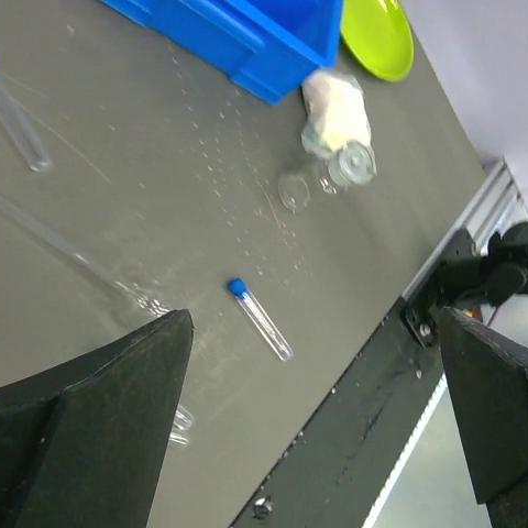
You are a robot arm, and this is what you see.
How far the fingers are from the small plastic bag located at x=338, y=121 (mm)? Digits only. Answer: 351
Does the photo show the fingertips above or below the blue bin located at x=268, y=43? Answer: below
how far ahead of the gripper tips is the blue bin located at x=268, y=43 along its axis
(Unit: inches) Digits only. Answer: 11.1
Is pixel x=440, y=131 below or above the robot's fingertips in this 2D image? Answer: above
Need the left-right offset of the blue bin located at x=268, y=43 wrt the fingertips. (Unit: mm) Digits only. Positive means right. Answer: -38
